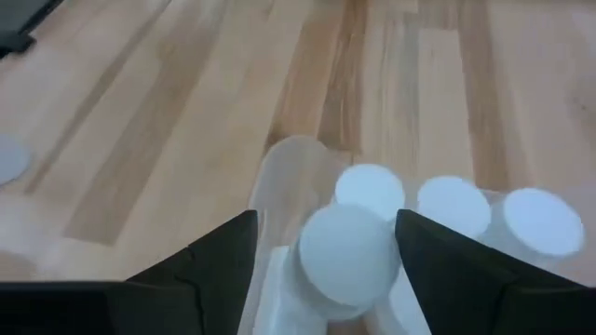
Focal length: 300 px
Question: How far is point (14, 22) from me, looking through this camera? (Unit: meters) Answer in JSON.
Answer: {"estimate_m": 0.361}

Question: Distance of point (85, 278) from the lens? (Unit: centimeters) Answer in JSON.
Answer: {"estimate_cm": 20.9}

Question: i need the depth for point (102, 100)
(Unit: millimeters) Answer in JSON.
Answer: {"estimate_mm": 298}

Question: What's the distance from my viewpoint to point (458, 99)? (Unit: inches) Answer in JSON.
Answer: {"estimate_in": 11.3}

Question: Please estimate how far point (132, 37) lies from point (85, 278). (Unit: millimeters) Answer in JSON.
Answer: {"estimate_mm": 273}

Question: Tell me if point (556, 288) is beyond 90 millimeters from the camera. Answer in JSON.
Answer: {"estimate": false}

